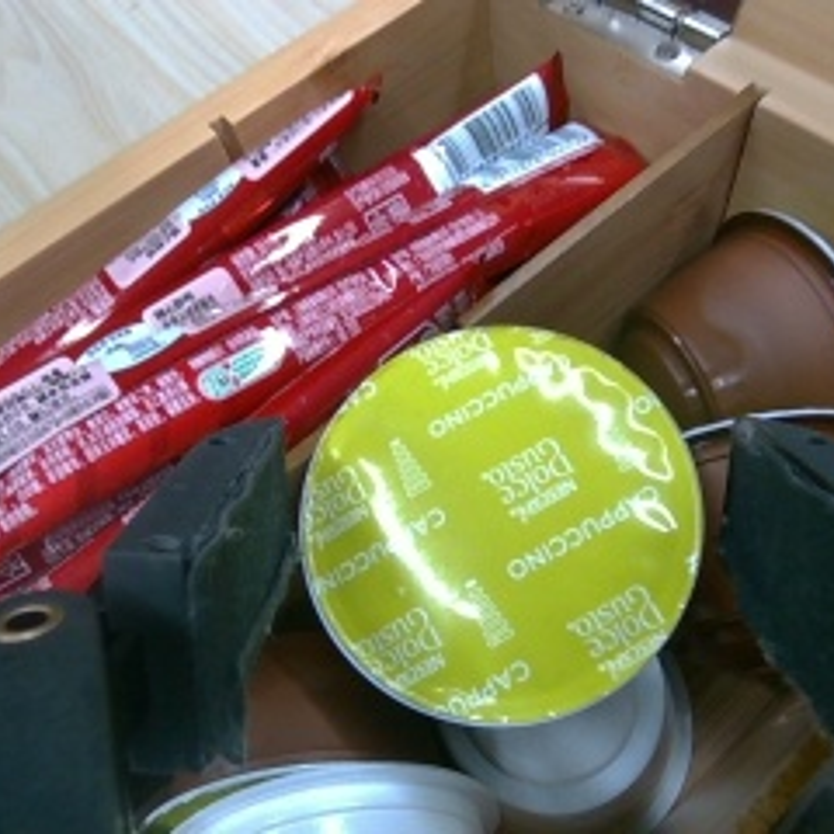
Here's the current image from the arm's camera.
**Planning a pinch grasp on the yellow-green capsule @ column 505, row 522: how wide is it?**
Measured across, the yellow-green capsule @ column 505, row 522 comes to 1.9 inches.

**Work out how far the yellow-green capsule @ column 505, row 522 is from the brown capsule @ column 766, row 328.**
In the real scene, the yellow-green capsule @ column 505, row 522 and the brown capsule @ column 766, row 328 are separated by 2.5 inches, point to point.

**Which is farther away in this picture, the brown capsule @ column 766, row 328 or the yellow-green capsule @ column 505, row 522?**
Between the brown capsule @ column 766, row 328 and the yellow-green capsule @ column 505, row 522, the one lying at greater depth is the brown capsule.

